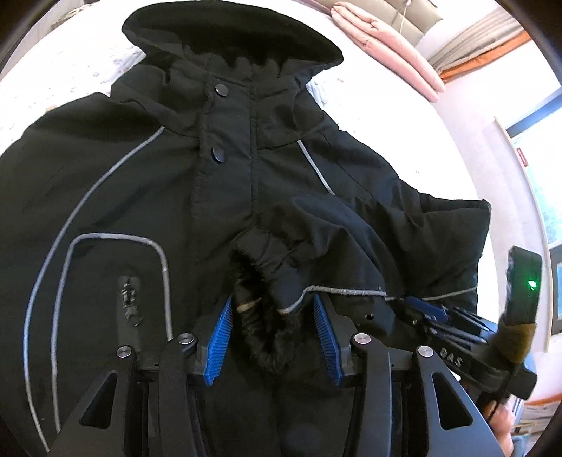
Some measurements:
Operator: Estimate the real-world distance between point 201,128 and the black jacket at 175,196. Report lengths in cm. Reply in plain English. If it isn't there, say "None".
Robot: My estimate is 5.4 cm.
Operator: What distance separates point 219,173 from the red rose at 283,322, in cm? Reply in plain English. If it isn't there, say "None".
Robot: None
